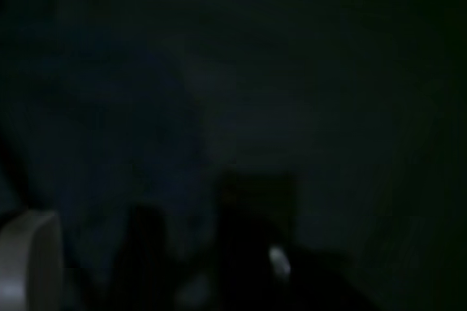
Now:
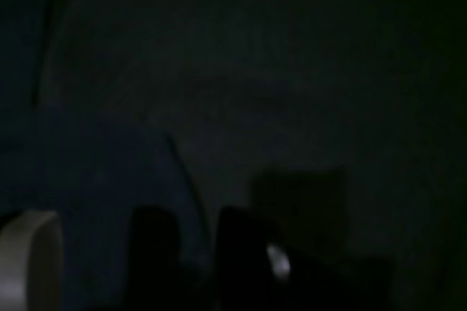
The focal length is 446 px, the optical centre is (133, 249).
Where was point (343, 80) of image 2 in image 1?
[334, 33]
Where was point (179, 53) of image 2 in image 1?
out of view
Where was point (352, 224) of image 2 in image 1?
[324, 162]
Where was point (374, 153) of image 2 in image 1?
[351, 102]
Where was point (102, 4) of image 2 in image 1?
out of view
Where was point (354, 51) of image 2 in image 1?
[347, 8]
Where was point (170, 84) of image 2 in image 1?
[181, 12]
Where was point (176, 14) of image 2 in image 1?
out of view
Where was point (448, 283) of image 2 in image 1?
[395, 222]
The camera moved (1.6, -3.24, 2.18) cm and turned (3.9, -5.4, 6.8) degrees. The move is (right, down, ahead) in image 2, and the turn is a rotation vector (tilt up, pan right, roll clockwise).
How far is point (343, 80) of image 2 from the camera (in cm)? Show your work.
Match in image 1: (334, 33)
Lens distortion: small
Corrected for the turn = (334, 33) rotated by (-3.9, 5.4, -6.8) degrees = (353, 36)
Parallax in y = 36 - 80 = -44 px
Pixels from centre = 36 - 249 = -213 px
Depth = (focal length × move down - pixels from centre × move ahead) / parallax = (446 × (-3.24) - (-213) × 2.18) / (-44) = (-1445.04 - (-464.34)) / (-44) = -980.7 / (-44) = 22.3 cm
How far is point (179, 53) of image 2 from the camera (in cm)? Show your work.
Match in image 1: out of view, so can't triangulate
Depth by eye ≈ 22.7 cm
